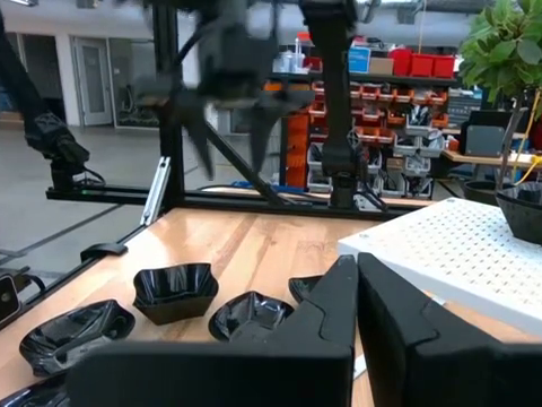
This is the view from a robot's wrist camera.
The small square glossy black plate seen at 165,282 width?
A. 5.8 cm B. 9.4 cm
B. 9.4 cm
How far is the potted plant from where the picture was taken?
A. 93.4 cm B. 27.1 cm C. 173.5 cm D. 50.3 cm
D. 50.3 cm
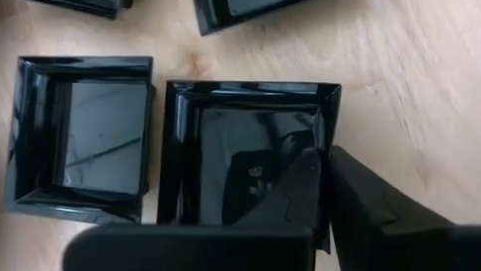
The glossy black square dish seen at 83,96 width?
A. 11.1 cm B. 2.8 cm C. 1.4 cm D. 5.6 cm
D. 5.6 cm
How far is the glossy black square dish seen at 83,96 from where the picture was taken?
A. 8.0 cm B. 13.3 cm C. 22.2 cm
B. 13.3 cm
